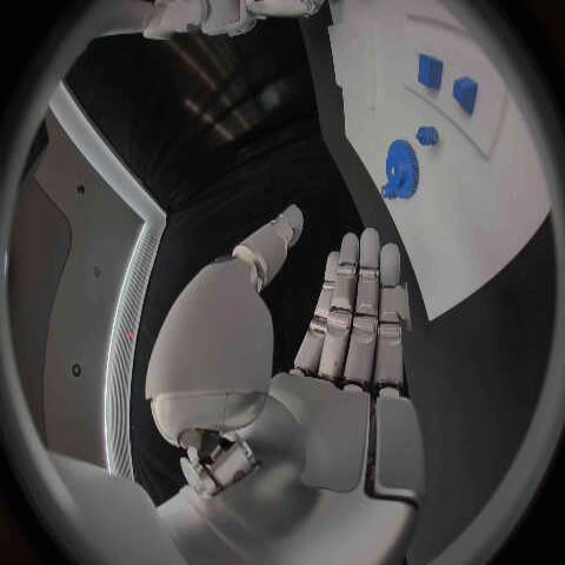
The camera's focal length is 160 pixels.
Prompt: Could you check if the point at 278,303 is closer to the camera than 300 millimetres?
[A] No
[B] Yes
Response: A

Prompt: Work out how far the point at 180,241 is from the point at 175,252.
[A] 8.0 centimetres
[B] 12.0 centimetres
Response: A

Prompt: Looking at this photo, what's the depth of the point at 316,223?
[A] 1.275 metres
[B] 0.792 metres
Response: B

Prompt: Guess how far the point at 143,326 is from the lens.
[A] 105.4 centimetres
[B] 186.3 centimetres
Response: A

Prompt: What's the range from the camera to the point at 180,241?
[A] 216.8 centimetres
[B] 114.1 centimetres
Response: B

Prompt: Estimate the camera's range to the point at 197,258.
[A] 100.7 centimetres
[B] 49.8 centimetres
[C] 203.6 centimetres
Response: A

